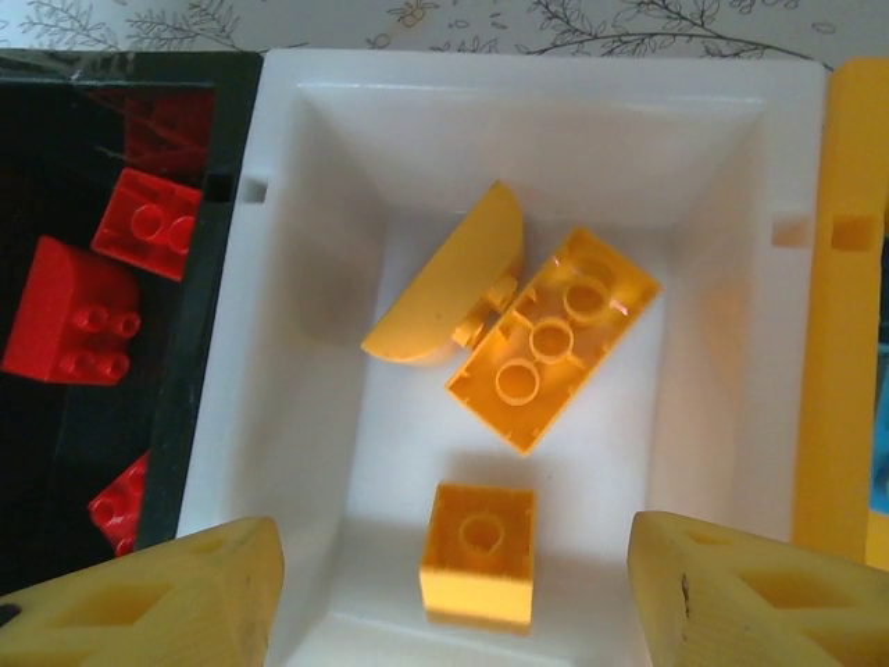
Q: What is the full left/right, up/down, forward/back move of the jaws toward the white tray at [684, 160]? A rough figure will do.
A: 6 cm right, 5 cm up, 7 cm forward
